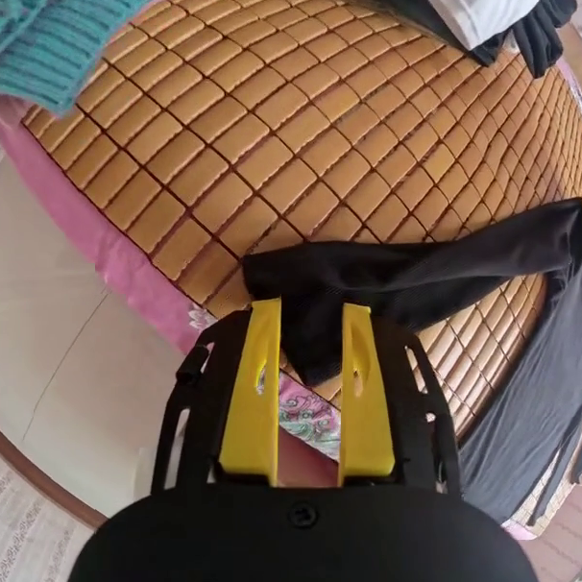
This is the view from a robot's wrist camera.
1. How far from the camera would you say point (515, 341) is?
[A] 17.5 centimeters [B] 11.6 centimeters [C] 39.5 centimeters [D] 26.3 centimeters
D
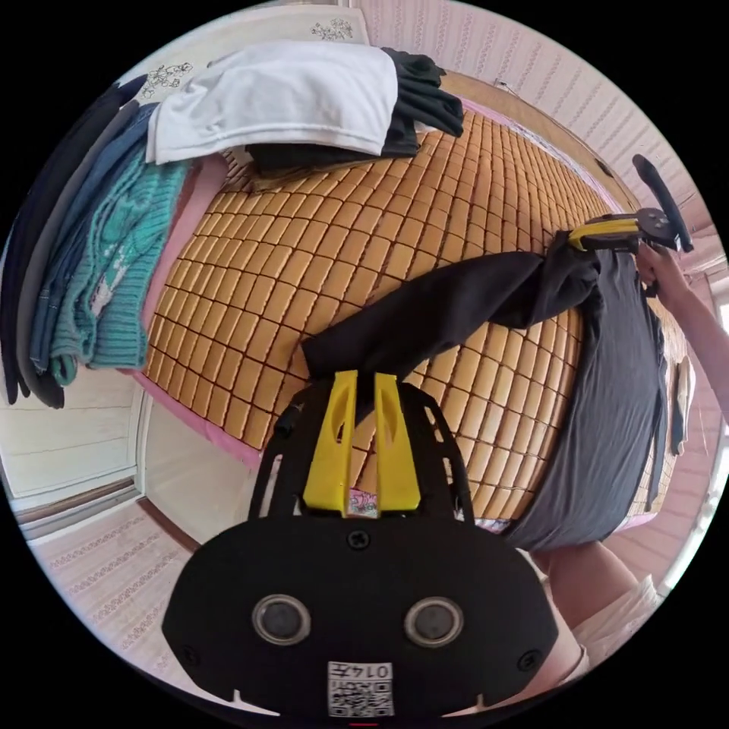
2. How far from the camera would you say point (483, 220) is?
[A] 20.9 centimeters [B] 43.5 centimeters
A
